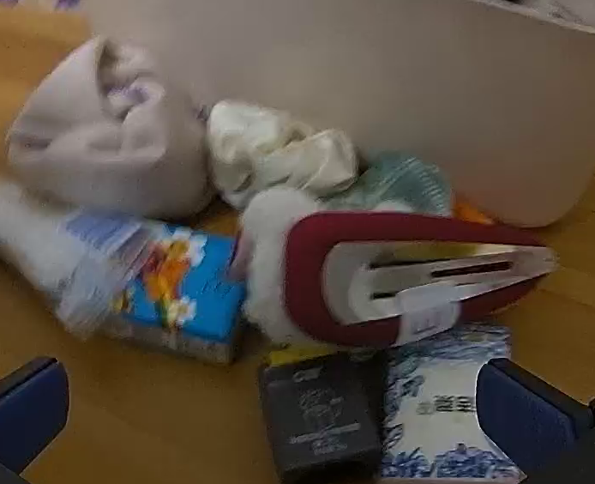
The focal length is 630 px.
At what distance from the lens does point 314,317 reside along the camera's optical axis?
187 mm

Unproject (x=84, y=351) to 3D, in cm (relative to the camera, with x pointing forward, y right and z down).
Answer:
(24.3, -8.4, 4.4)

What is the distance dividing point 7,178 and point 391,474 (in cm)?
23.4

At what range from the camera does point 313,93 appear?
0.850 ft

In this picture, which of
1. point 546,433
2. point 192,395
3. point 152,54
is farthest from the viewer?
point 152,54

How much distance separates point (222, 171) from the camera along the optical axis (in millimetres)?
258

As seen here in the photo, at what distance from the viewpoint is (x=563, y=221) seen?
28.5 cm

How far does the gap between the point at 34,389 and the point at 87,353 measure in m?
0.142

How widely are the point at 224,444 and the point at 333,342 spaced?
6.2 centimetres

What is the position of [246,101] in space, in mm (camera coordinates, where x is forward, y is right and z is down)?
(282, -23, -62)

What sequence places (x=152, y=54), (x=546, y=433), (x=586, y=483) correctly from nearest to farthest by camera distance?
(x=586, y=483) < (x=546, y=433) < (x=152, y=54)

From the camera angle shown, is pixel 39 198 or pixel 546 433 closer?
pixel 546 433

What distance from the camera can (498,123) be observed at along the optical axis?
0.229m

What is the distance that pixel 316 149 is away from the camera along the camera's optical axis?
0.803ft

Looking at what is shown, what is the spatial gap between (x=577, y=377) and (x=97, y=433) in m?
0.185

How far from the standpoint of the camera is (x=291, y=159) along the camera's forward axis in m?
0.241

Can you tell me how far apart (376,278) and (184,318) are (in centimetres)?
7.4

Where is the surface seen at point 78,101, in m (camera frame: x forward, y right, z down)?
(0.247, -0.089, -0.057)

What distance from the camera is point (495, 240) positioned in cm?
21.6

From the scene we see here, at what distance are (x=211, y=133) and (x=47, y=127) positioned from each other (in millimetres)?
69

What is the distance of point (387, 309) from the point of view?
19.6 cm

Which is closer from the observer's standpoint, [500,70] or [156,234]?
[500,70]

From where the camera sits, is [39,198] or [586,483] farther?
[39,198]
